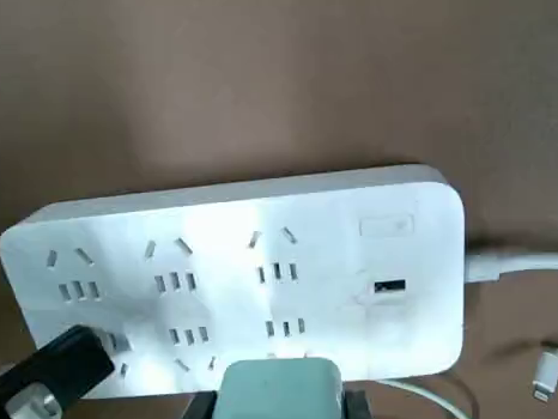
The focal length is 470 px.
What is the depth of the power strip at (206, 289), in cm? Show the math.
Real size ≈ 18.1 cm
Edge pixels: (19, 306), (463, 266)
Apparent size = √((463 - 19)² + (306 - 266)²) = 446 px
Distance = focal length × real size / apparent size = 470 × 18.1 / 446 = 19.1 cm
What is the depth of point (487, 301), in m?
0.219
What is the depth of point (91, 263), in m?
0.183
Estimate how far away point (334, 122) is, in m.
0.187
